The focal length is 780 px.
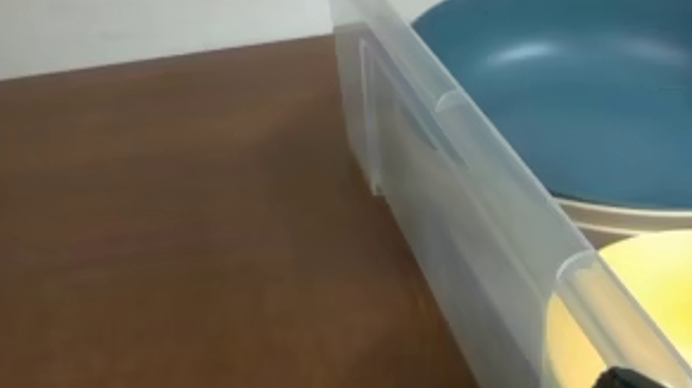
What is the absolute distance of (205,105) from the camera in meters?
0.54

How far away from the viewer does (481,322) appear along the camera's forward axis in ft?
1.05

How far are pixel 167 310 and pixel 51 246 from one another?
9.1 cm

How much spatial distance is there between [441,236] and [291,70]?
0.28m

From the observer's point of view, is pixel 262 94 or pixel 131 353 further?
pixel 262 94

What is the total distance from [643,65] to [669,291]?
0.667ft

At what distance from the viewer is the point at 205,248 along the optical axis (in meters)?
0.40

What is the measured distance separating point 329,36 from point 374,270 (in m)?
0.29

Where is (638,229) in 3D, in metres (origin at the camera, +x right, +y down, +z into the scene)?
(0.105, 0.012, 0.303)

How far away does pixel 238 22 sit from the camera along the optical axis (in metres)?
0.61

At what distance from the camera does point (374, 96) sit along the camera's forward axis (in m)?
0.37

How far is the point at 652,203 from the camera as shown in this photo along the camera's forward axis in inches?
15.28

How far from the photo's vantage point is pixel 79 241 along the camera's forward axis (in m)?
0.41

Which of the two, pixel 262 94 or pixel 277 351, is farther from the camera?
pixel 262 94

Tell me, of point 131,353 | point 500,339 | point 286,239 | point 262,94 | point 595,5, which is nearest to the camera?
point 500,339

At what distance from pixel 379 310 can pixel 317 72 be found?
25.7 cm

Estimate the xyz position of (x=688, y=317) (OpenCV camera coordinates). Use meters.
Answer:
(0.116, 0.042, 0.291)

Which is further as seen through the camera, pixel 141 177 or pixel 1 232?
pixel 141 177

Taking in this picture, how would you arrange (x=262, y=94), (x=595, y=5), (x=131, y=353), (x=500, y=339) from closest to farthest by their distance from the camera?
(x=500, y=339)
(x=131, y=353)
(x=595, y=5)
(x=262, y=94)

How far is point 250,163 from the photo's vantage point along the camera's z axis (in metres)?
0.47

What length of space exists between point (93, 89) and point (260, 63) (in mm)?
130

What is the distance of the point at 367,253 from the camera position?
1.311ft

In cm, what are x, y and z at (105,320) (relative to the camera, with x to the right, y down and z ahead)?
(-11.5, 6.0, 35.9)
